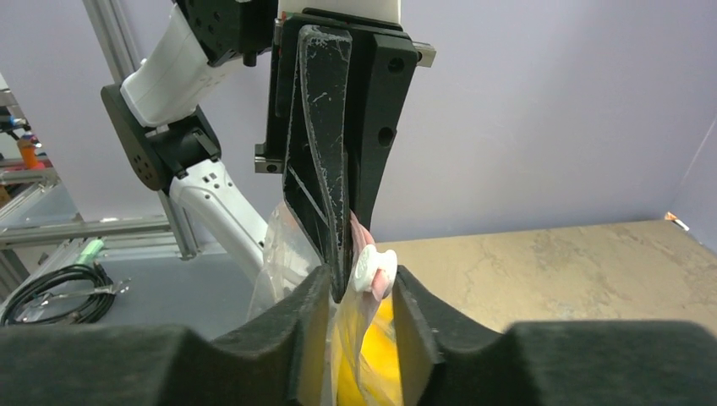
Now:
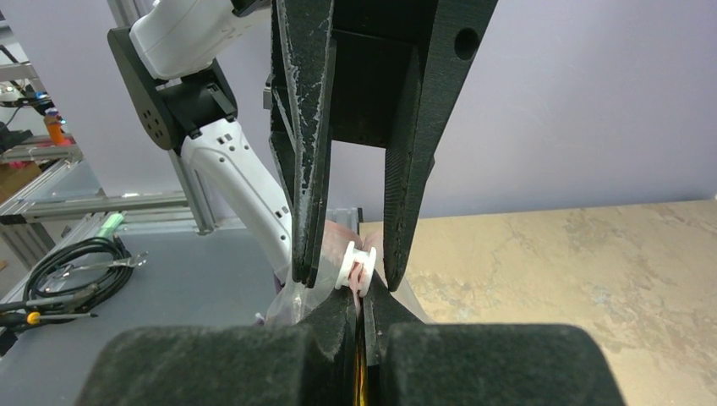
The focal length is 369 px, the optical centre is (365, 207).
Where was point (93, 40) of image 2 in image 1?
[78, 71]
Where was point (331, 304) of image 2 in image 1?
on the gripper
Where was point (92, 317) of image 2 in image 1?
hidden
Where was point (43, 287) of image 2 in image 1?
[20, 316]
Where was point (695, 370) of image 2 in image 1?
hidden
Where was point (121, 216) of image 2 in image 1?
[101, 243]
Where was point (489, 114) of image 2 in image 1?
[460, 143]
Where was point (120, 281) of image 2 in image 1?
[102, 308]
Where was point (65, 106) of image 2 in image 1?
[46, 133]
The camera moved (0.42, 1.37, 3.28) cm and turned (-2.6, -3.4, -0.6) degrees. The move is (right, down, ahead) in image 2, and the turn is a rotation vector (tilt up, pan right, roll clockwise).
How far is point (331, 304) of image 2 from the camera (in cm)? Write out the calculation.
Same point in image 1: it moves with the camera, so can't triangulate
Depth ≈ 9.6 cm
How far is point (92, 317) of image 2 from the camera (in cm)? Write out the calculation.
Same point in image 1: hidden, so can't triangulate
Depth ≈ 56.2 cm
